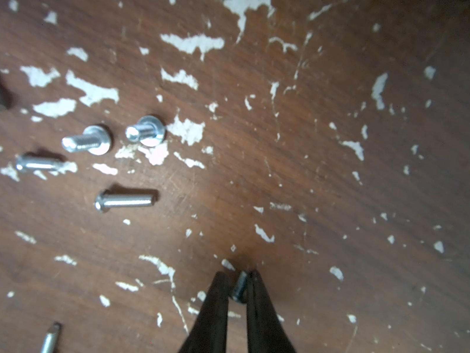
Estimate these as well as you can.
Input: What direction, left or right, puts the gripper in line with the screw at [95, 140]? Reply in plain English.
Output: Easy: left.
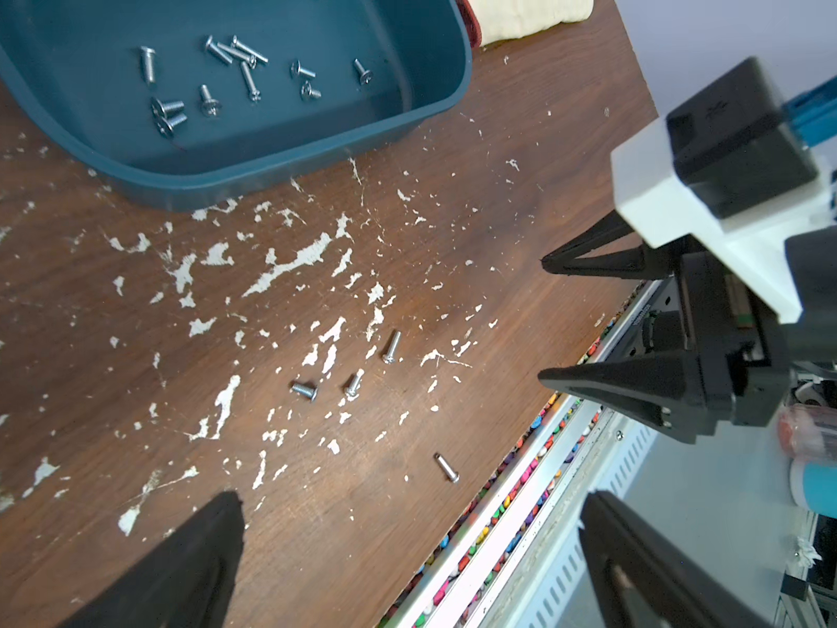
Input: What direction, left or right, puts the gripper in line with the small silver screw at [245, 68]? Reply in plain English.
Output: Easy: left.
